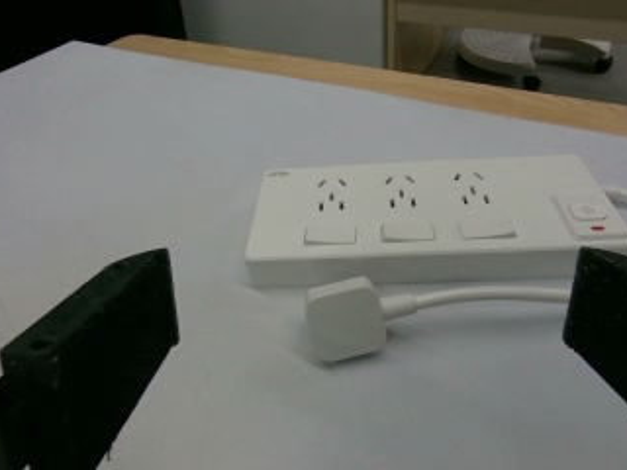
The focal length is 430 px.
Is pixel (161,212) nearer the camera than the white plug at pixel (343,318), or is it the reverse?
white plug at pixel (343,318)
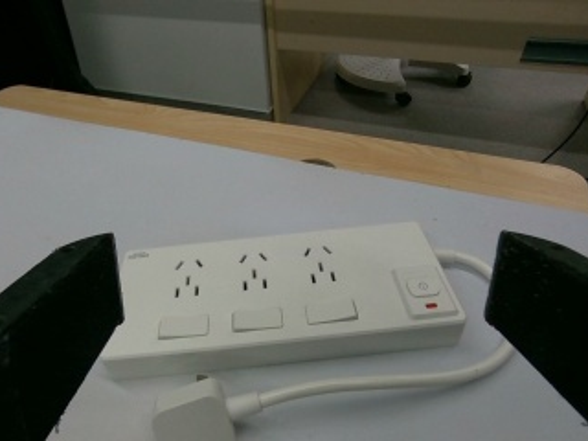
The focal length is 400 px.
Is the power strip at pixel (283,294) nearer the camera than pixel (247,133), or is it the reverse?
power strip at pixel (283,294)
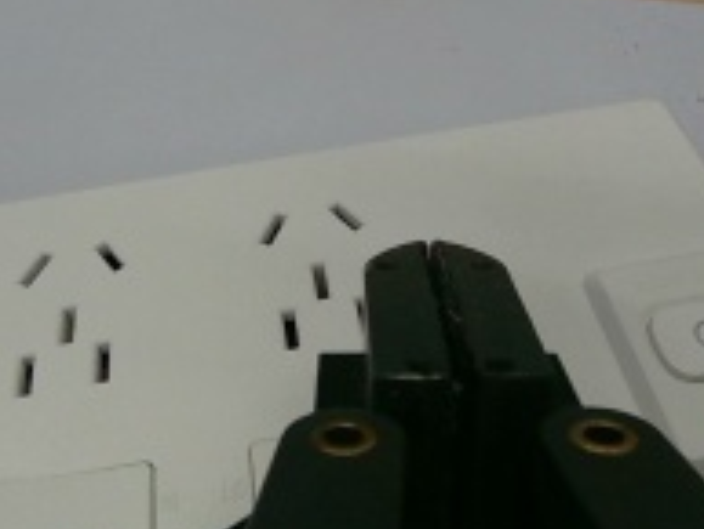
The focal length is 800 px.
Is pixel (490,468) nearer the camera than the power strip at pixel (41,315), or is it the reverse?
pixel (490,468)
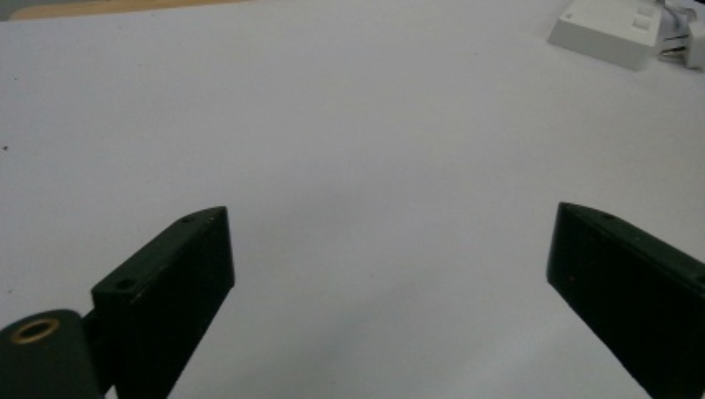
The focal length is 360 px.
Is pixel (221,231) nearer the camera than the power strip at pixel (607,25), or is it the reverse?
pixel (221,231)
